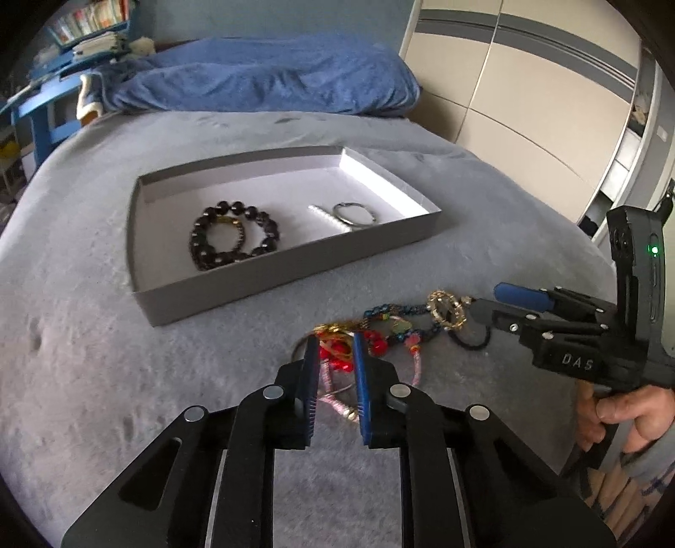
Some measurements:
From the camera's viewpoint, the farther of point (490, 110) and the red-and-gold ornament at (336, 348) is point (490, 110).
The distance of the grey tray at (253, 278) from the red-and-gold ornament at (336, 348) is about 7cm.
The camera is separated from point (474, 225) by 34cm.
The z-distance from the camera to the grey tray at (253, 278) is 17cm.
